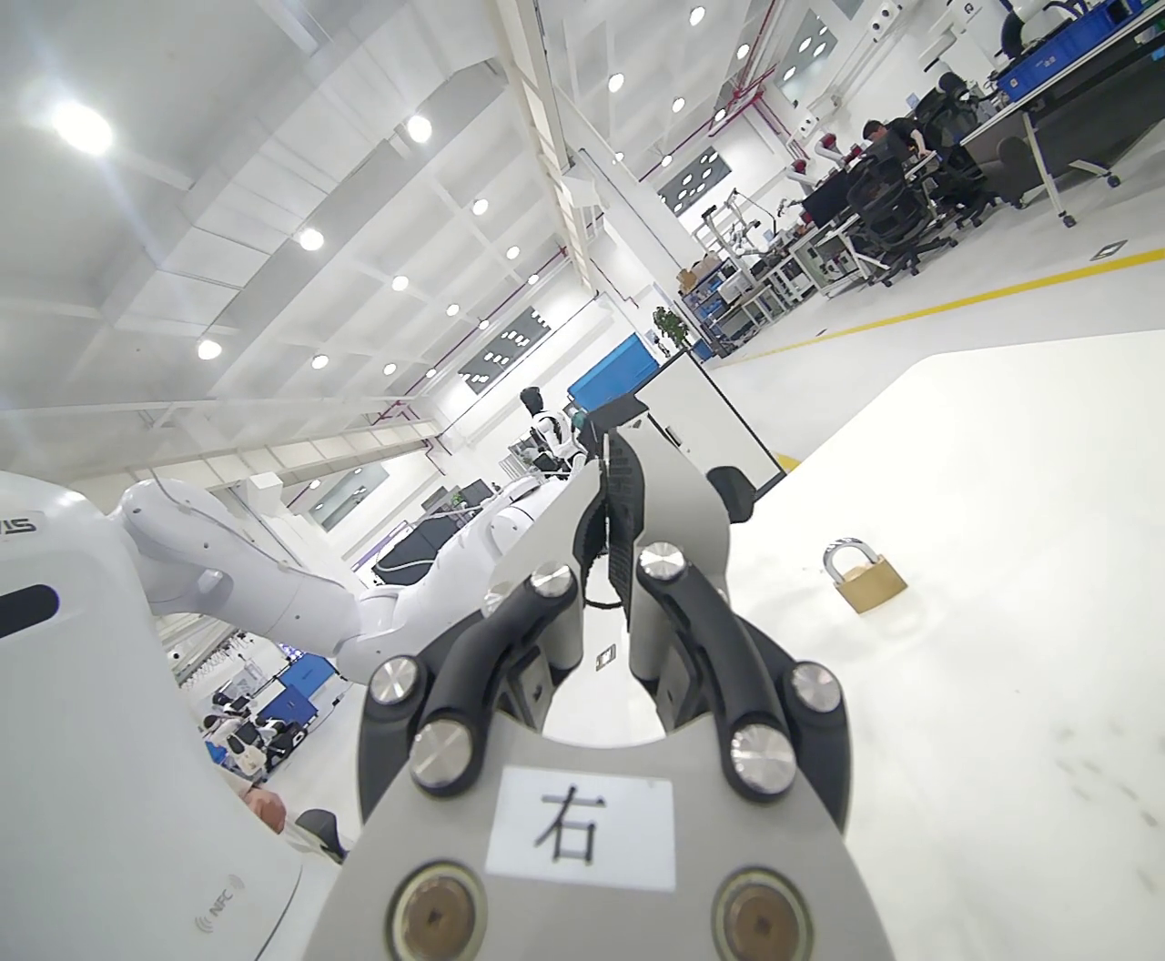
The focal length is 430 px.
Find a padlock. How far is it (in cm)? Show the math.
Location: (876, 581)
Edge pixels: (837, 591), (880, 555)
Apparent size = √((880 - 837)² + (591 - 555)²) = 56 px
Real size ≈ 4.4 cm
Depth = focal length · real size / apparent size = 430 · 4.4 / 56 = 33.8 cm
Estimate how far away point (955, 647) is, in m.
0.27
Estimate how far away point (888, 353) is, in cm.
270.7
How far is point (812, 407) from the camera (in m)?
2.99
